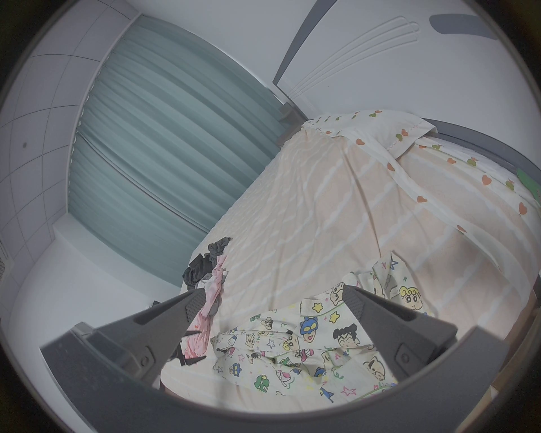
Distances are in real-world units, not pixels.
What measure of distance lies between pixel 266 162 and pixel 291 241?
4.162ft

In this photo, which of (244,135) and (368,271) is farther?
(244,135)

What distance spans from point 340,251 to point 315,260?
0.226 ft

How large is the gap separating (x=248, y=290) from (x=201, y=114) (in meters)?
1.555

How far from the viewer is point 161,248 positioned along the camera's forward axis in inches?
75.34

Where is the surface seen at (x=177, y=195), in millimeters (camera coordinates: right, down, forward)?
(-1104, -250, 1552)

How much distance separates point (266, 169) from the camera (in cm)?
118.9

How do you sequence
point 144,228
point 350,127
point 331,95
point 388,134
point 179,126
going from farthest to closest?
point 144,228 > point 179,126 > point 331,95 > point 350,127 > point 388,134

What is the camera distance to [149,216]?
1617mm

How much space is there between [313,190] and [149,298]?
9.948 feet

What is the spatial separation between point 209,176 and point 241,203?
0.614 meters

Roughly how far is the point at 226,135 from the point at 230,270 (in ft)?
4.194

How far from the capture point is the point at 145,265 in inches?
79.84

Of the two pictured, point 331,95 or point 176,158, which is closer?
point 331,95

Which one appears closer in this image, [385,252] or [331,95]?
[385,252]

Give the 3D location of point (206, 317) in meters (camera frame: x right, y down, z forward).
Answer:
(-0.278, 0.443, 0.530)

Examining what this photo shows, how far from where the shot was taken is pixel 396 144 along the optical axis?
0.938 ft

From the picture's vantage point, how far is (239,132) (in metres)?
1.323

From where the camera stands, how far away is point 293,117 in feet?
3.712

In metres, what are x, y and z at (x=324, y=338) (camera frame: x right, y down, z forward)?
(0.094, 0.209, 0.197)

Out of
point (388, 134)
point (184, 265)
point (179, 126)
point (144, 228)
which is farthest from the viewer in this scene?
point (184, 265)

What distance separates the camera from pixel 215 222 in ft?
5.935

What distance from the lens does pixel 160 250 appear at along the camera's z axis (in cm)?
192.8
